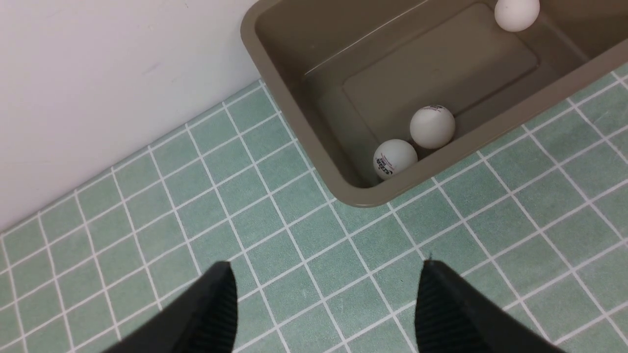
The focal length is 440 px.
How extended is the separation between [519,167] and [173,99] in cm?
34.6

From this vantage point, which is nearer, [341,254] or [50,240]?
[341,254]

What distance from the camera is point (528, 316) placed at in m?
0.36

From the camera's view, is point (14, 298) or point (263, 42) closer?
point (263, 42)

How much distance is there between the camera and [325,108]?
0.46 m

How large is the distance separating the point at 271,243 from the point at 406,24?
27.2 cm

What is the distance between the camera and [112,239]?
467 millimetres

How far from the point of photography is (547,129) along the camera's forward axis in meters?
0.41

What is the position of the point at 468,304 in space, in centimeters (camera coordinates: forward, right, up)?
(9.1, 3.1, -2.5)

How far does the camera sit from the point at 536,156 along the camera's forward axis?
0.40m

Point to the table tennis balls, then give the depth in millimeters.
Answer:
[431, 126], 402 millimeters

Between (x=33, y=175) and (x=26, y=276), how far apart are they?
11.0 cm

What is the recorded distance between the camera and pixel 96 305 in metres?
0.45

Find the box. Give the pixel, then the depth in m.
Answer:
[294,123], 0.363 m

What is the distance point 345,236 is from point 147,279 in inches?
7.95

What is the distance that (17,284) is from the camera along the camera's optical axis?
0.47 metres

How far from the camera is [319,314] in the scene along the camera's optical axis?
39.4 centimetres

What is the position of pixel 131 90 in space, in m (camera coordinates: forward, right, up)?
(0.430, -0.179, 0.088)

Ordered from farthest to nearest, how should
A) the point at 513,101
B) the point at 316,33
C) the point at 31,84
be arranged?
the point at 316,33 > the point at 513,101 > the point at 31,84
